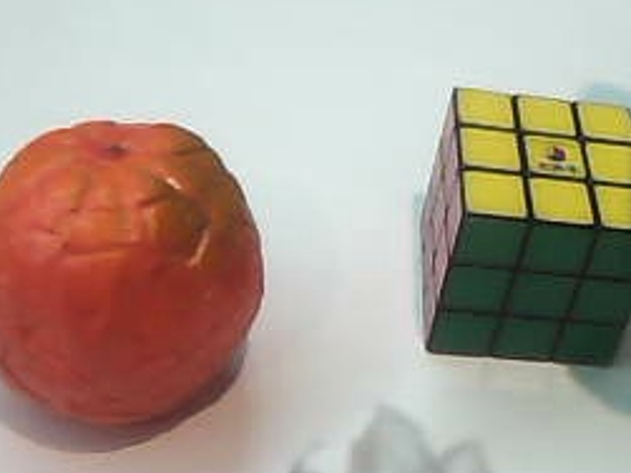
Query: Is the cube at pixel (541, 225)'s pixel x-coordinate less than half the image width?
Result: no
Query: If you numbered the cube at pixel (541, 225) and the fruit at pixel (106, 262) from left to right, which would get number 1: the fruit at pixel (106, 262) or the cube at pixel (541, 225)?
Result: the fruit
Query: Which side of the frame should the arm head for if it wants to touch the fruit at pixel (106, 262): left or right?
Result: left
